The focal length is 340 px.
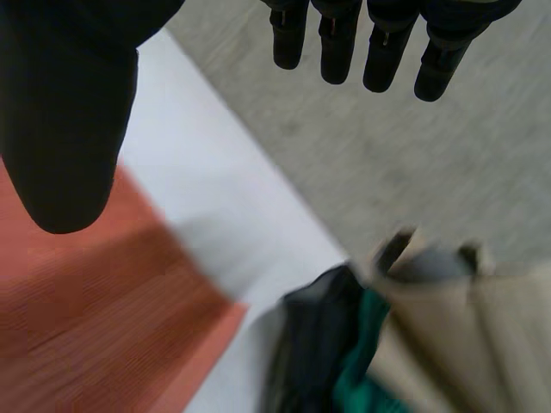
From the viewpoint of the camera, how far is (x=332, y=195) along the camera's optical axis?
619 millimetres

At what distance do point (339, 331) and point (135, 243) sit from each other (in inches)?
6.43

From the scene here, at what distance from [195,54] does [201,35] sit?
3.7 centimetres

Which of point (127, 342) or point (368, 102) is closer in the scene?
point (127, 342)

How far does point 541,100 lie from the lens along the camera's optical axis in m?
0.49

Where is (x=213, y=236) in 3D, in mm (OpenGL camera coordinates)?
(-60, -33, -342)

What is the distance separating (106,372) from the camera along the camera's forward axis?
7.45 inches

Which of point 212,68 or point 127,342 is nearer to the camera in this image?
point 127,342

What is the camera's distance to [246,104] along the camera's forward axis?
643mm

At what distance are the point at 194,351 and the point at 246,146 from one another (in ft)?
1.34

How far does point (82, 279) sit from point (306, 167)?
0.47m

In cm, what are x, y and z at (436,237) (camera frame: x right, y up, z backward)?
(27.7, -5.8, -57.0)

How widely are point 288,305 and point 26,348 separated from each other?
15.0cm

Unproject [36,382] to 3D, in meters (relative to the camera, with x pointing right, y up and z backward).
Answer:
(-0.114, -0.087, -0.163)

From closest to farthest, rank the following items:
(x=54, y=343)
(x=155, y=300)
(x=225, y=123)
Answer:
1. (x=54, y=343)
2. (x=155, y=300)
3. (x=225, y=123)

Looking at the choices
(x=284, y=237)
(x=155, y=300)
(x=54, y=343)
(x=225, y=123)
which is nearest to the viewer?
(x=54, y=343)

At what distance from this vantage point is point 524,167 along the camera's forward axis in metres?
0.51

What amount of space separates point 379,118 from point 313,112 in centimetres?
11.3

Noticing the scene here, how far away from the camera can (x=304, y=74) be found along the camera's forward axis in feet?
1.96

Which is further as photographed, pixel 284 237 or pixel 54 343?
pixel 284 237

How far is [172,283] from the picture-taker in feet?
0.87

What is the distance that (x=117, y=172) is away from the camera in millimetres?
295

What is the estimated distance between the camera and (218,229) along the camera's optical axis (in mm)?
358
